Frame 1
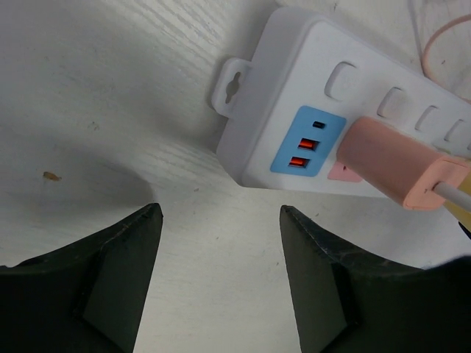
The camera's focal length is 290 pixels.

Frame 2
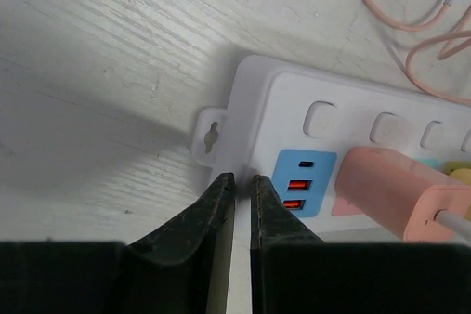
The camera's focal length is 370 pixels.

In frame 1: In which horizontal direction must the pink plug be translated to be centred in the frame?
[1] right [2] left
2
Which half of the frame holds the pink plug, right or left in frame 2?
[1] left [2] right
2
